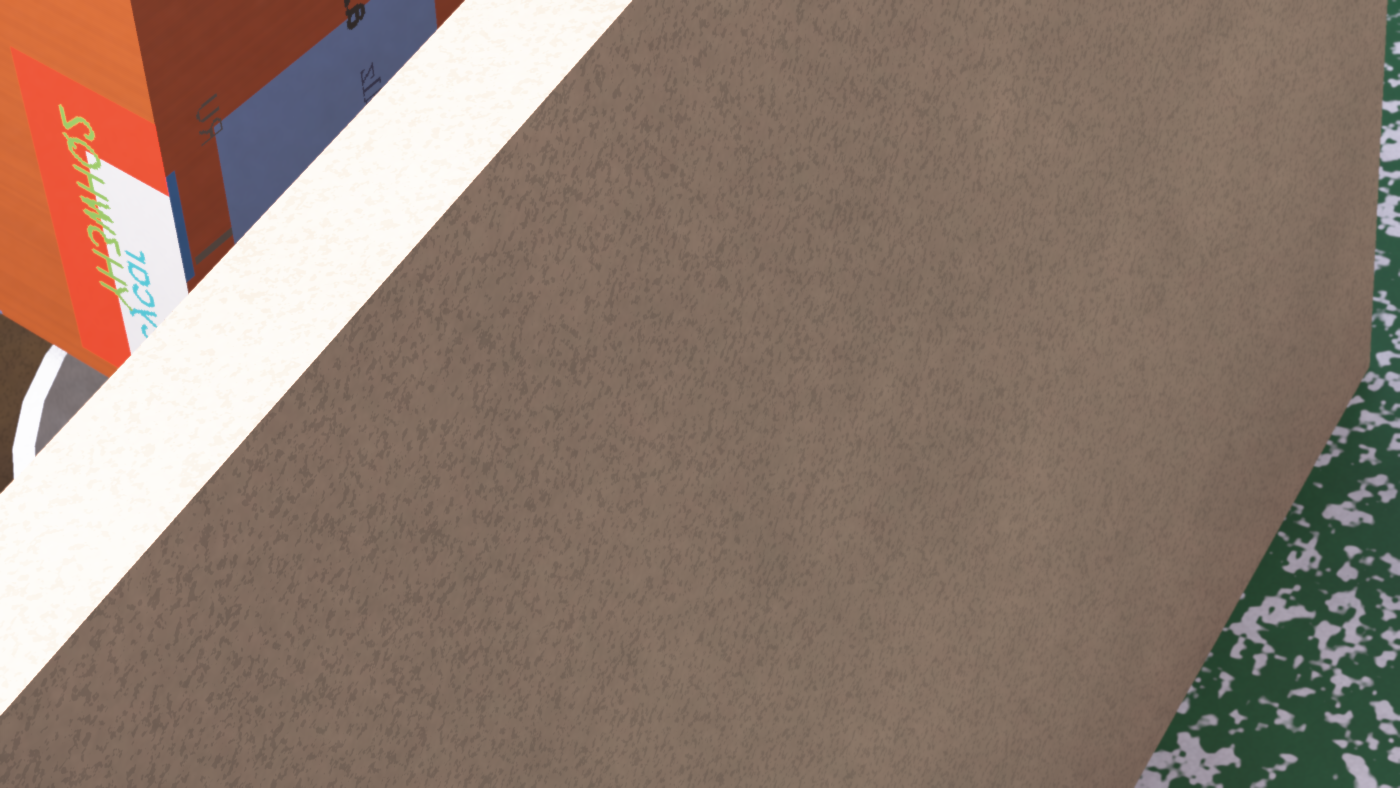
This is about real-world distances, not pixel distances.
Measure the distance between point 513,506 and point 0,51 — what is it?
76mm

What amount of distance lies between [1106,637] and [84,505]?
0.23 metres

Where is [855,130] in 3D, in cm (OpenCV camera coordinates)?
(1.6, -2.7, 28.9)

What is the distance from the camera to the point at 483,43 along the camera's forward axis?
0.791ft

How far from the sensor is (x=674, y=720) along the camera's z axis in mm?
291

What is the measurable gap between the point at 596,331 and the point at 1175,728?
0.23 metres

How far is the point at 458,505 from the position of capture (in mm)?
241

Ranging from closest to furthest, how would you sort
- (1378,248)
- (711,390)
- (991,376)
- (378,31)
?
(711,390) < (378,31) < (991,376) < (1378,248)

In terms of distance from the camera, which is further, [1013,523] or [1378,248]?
[1378,248]

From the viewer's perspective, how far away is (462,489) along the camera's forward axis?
24.1 cm

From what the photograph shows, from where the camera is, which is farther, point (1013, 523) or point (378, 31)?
point (1013, 523)

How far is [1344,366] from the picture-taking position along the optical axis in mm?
491

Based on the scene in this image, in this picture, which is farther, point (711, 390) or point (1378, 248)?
point (1378, 248)

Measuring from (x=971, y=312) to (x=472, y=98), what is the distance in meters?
0.11

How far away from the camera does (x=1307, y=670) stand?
460mm

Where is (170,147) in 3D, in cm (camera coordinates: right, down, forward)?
(-5.1, -2.4, 27.7)

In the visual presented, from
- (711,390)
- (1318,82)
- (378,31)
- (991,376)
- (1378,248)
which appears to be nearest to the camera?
(711,390)

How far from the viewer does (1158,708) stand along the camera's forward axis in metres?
0.45

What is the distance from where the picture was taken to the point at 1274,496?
47.4 cm

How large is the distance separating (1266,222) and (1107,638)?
0.07 metres

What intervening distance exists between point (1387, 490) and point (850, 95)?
0.749 feet

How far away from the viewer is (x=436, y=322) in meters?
0.23

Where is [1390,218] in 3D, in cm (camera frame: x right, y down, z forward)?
(12.8, -3.3, 53.3)
